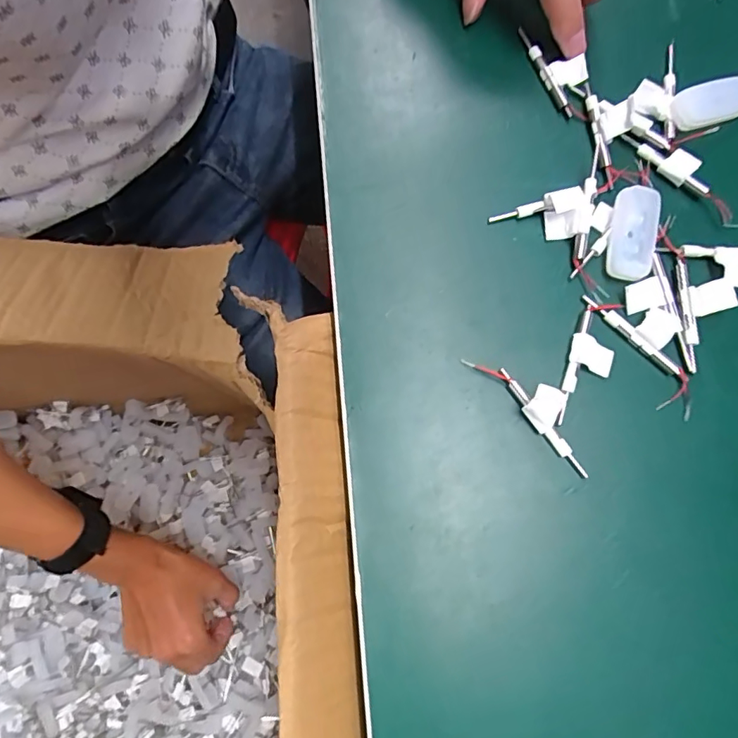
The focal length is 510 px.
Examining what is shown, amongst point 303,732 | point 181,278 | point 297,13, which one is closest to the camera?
point 303,732

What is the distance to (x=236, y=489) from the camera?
0.61 meters

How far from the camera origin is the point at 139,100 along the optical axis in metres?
0.39

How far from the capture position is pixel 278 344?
0.23m

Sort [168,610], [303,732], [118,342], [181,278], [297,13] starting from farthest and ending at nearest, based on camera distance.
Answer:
[297,13], [168,610], [181,278], [118,342], [303,732]

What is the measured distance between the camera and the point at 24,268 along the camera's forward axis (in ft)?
1.22

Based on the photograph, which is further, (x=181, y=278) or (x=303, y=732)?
(x=181, y=278)

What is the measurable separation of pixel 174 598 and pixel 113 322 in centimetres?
27.6

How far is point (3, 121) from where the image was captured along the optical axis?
1.134ft

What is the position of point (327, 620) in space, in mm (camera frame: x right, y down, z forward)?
(-18, 107, 215)

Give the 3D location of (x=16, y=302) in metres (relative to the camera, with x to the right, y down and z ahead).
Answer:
(-0.243, -0.046, 0.348)

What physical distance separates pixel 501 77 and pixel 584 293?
128 millimetres

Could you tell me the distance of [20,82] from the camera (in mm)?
310

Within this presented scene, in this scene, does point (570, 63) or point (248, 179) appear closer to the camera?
point (570, 63)

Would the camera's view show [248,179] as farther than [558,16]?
Yes

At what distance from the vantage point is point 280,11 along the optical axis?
4.001 ft

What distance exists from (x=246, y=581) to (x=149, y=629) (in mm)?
137

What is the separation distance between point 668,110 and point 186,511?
0.59 m

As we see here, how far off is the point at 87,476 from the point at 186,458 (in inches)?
4.28

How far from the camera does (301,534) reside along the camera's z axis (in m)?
0.21

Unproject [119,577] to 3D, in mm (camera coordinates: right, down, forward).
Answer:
(-225, 187, 455)

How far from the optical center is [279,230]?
644 millimetres

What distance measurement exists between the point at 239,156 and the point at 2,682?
56.7cm
